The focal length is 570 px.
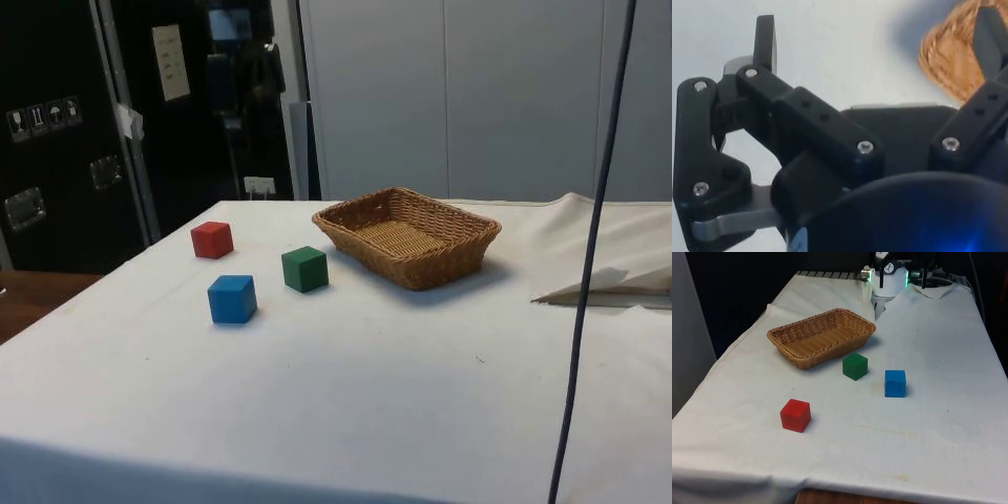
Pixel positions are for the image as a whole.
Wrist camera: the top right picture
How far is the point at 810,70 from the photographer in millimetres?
574

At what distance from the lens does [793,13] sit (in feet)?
1.73

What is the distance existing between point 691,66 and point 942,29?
252mm

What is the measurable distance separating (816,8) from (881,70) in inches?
3.88

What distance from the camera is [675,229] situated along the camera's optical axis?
0.75 meters

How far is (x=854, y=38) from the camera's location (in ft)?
1.80

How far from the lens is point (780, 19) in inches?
20.85

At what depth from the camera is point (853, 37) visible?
548 mm

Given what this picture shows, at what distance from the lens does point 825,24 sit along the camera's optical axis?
53.7 centimetres

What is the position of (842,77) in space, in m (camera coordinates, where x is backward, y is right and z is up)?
(-0.582, 0.003, 0.050)

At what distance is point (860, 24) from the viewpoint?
0.54 meters

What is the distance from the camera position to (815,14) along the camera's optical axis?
0.53 metres

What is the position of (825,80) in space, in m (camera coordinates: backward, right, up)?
(-0.584, -0.015, 0.047)

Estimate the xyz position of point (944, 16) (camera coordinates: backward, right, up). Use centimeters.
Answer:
(-53.8, 9.7, 10.2)
